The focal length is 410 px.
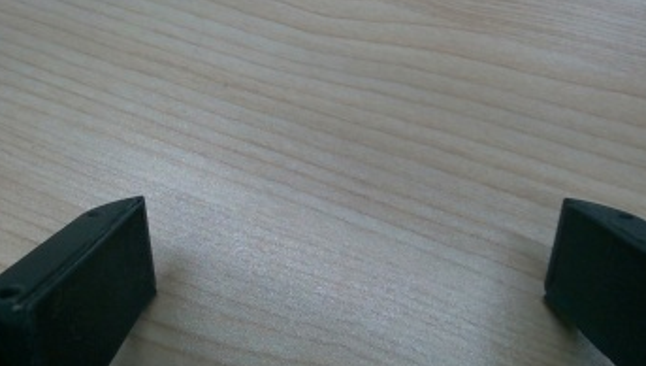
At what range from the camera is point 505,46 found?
0.13 m

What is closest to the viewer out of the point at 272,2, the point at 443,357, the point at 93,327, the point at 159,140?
the point at 93,327

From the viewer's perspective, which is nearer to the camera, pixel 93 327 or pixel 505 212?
pixel 93 327

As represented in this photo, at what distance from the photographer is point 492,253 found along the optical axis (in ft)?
0.34

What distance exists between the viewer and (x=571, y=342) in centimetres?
9.4

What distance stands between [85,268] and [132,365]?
0.123 feet

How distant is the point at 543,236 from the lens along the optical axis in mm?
105

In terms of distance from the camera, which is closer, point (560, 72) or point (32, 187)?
point (32, 187)

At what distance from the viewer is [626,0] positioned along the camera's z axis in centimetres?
14.2

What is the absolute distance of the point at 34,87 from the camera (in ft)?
0.40

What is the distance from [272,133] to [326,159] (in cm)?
1.8

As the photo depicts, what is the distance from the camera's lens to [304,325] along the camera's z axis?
0.09 meters

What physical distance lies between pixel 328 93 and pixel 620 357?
0.300ft

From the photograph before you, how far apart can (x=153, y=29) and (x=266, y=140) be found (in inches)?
2.26

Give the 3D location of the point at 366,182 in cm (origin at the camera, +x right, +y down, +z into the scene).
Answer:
(1.2, 0.0, 11.0)

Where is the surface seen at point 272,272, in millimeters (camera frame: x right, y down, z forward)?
(-12, 22, 99)

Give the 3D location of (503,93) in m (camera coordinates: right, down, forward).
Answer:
(0.054, -0.027, 0.125)

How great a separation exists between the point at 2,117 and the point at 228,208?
7.5 cm

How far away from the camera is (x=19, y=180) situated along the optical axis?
0.11 m

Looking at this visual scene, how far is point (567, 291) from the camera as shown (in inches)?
3.14

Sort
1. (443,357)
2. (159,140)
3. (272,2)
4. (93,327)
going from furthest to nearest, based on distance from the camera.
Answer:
(272,2)
(159,140)
(443,357)
(93,327)

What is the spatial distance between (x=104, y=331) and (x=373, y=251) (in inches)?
2.40
